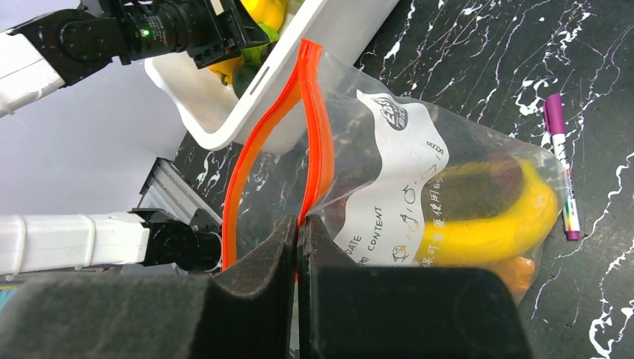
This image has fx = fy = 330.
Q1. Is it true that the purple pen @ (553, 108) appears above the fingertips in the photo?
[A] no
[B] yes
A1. B

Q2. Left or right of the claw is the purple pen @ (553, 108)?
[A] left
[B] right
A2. B

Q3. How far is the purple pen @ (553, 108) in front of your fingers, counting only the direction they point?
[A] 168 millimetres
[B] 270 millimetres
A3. A

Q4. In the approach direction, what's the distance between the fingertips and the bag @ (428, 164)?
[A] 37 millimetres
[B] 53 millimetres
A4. B

